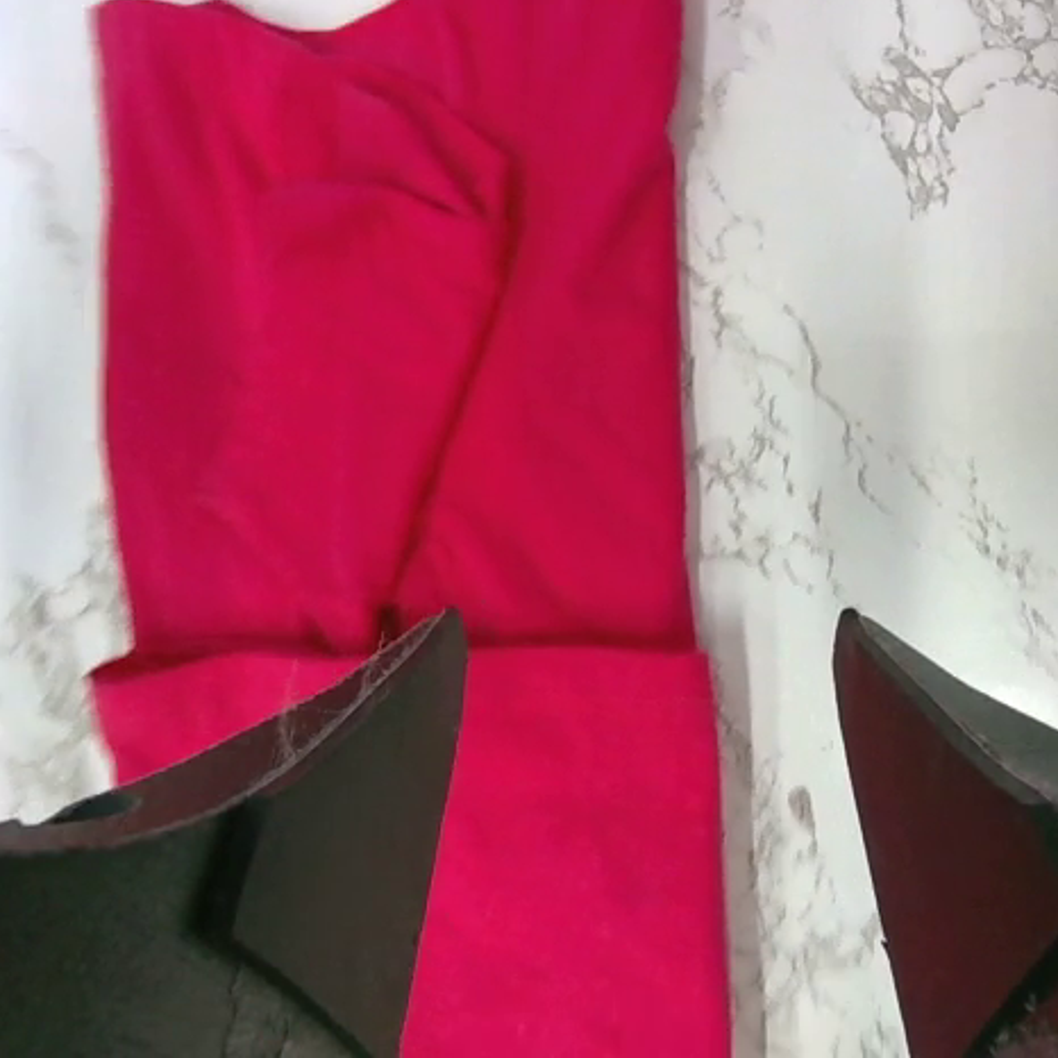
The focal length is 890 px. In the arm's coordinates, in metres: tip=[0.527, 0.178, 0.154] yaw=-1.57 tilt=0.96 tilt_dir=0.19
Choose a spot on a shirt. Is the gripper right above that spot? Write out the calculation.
Shirt: pixel (391, 355)
Going straight down, the gripper lands at: (759, 610)
Offset right in the picture ≈ -0.123 m
Offset up in the picture ≈ 0.086 m
Picture right, in the arm's axes = (cos(yaw), sin(yaw)) = (cos(-1.57), sin(-1.57)) = (0.001, -1.000)
Picture up, in the arm's axes = (-sin(yaw), cos(yaw)) = (1.000, 0.001)
Move = offset right × picture right + offset up × picture up = -0.123 × (0.001, -1.000) + 0.086 × (1.000, 0.001) = (0.086, 0.123) m
Target = tip + move = (0.527, 0.178) + (0.086, 0.123) = (0.613, 0.301) m
Length of the move = √(0.086² + 0.123²) = 0.150 m
Lined up (within 0.02 m)? 0.150 ≥ 0.02, so no
